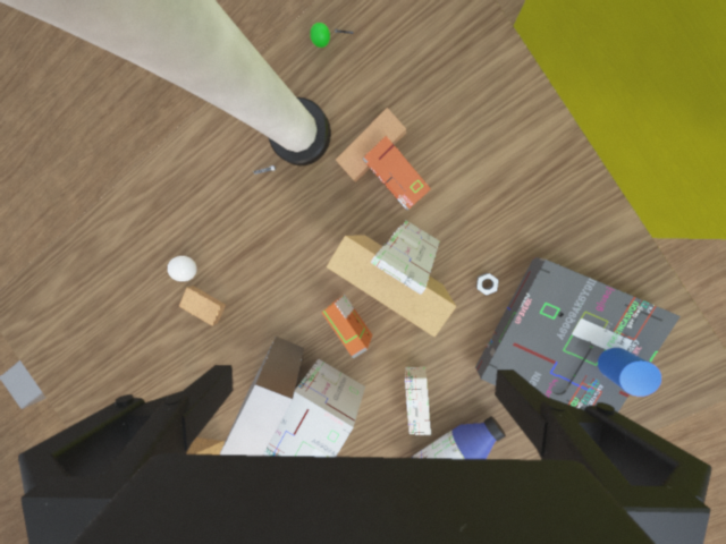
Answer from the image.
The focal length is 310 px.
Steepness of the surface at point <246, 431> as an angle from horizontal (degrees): 16°
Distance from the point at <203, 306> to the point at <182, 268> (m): 0.070 m
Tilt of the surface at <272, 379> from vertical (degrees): 0°
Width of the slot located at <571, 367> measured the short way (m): 0.019 m
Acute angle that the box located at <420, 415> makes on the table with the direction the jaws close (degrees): 84°
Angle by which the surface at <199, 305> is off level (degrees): 0°
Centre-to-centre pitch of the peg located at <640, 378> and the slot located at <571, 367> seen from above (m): 0.051 m
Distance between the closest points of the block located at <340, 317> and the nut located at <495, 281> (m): 0.168 m
